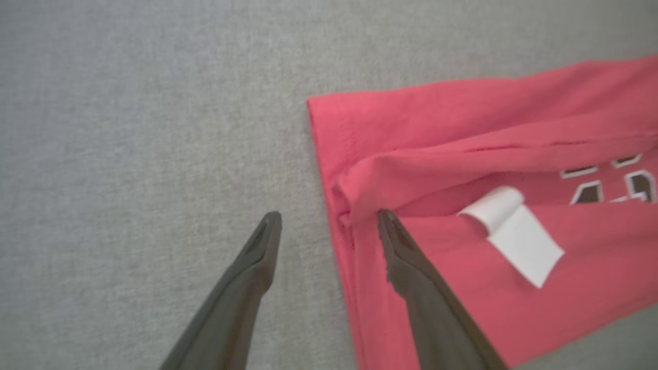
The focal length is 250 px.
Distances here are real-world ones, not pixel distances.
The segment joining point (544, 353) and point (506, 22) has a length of 203 mm.
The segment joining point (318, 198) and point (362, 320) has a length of 60 mm.
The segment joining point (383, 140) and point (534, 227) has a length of 92 mm.
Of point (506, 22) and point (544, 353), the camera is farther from point (506, 22).
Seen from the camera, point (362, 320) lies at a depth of 114 mm.
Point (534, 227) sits 127 mm from the camera.
